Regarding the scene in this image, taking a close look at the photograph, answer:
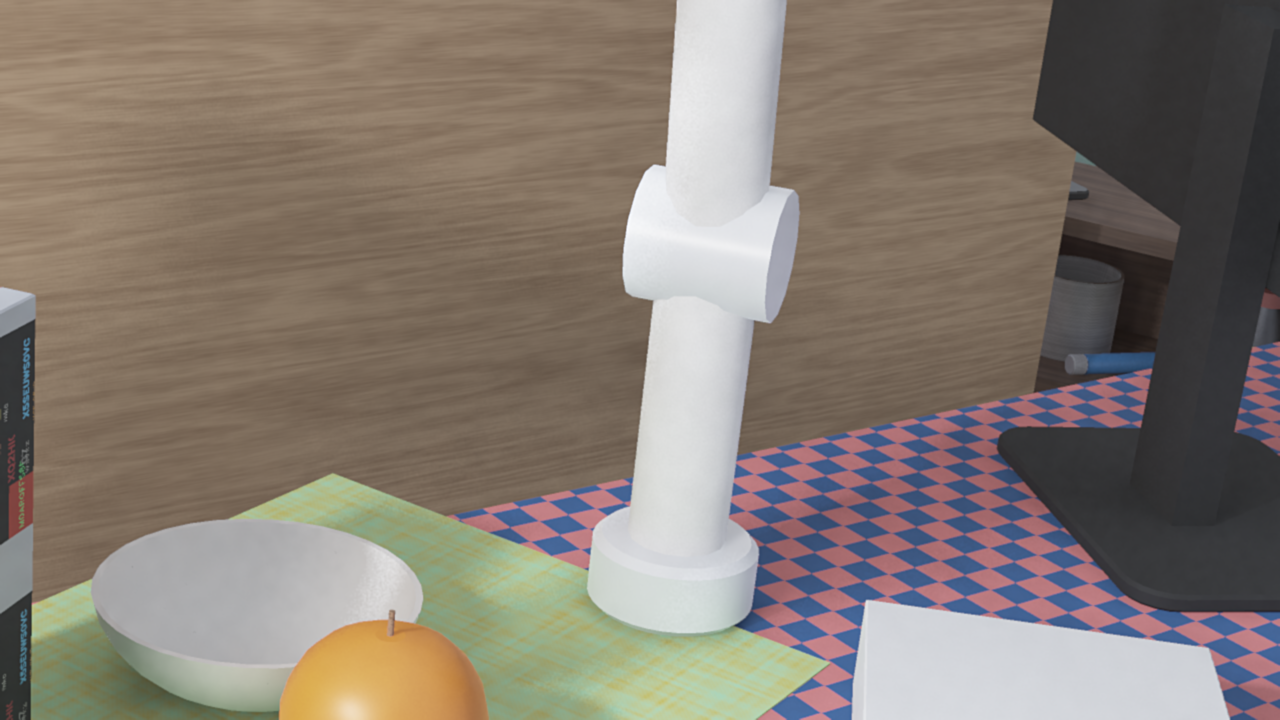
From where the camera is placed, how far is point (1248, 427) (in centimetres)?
138.3

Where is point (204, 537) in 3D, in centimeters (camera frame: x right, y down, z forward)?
(-19.5, 7.9, 100.6)

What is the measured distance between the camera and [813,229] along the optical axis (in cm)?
171.1

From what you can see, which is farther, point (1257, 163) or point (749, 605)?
point (1257, 163)

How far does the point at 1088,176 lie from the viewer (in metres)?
2.119

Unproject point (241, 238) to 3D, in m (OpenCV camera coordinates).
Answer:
(-0.249, -0.076, 1.404)

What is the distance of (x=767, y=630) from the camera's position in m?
1.058

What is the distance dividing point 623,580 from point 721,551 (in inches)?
1.95

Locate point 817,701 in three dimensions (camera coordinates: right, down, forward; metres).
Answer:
(0.079, 0.152, 0.999)

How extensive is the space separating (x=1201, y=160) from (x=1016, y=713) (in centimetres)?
38.6

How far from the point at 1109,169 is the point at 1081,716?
0.508 m

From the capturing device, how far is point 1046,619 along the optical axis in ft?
3.611

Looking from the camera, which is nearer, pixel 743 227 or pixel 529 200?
pixel 743 227

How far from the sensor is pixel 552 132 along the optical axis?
152.5 cm

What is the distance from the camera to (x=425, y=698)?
32.95 inches

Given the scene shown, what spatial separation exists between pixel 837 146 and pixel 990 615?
663 millimetres

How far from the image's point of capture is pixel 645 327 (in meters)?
1.639

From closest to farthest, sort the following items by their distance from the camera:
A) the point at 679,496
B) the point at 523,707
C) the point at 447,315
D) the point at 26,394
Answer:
1. the point at 26,394
2. the point at 523,707
3. the point at 679,496
4. the point at 447,315

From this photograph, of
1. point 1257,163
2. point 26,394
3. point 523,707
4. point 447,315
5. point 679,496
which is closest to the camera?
point 26,394

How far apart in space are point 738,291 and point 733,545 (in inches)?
5.43

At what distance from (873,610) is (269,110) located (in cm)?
57.8

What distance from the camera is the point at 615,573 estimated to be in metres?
1.038
